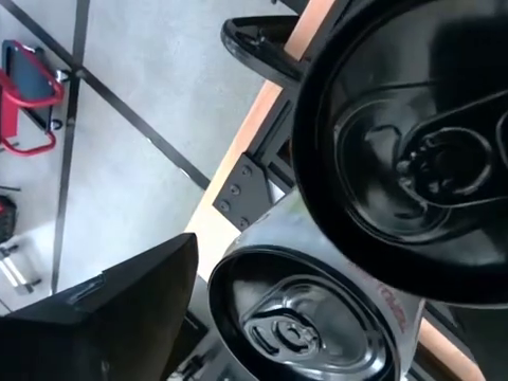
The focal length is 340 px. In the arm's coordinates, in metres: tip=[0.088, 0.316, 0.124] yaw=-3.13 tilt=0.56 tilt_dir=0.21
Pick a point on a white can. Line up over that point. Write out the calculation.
White can: pixel (301, 324)
Where the gripper would land: (309, 253)
Gap right in the picture ≈ 0.009 m (as if seen from straight overhead; perspective puts the point's pixel left of the landing spot)
Gap up in the picture ≈ -0.006 m
Picture right, in the arm's axes = (cos(yaw), sin(yaw)) = (cos(-3.13), sin(-3.13)) = (-1.000, -0.012)
Picture up, in the arm's axes = (-sin(yaw), cos(yaw)) = (0.012, -1.000)
Move = gap right × picture right + gap up × picture up = 0.009 × (-1.000, -0.012) + (-0.006) × (0.012, -1.000) = (-0.009, 0.006) m
Goal = tip + move = (0.088, 0.316) + (-0.009, 0.006) = (0.079, 0.322) m
Length of the move = √((-0.009)² + 0.006²) = 0.011 m
Lined up to begin with (within 0.02 m)? 0.011 < 0.02, so yes
